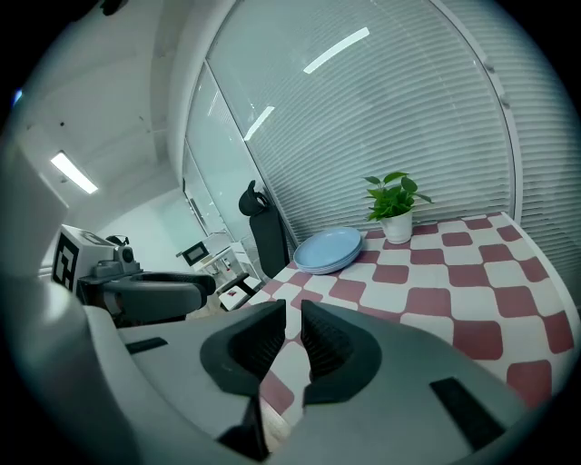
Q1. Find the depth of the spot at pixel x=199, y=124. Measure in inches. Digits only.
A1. 39.2

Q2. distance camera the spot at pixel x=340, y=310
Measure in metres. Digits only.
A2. 0.080

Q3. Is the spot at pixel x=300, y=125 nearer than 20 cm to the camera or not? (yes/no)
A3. No

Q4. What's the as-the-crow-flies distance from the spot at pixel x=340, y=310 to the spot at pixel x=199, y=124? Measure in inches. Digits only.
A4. 67.9

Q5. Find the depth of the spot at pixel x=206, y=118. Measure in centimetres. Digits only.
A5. 87.2

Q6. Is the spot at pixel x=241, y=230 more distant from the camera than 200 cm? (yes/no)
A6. No

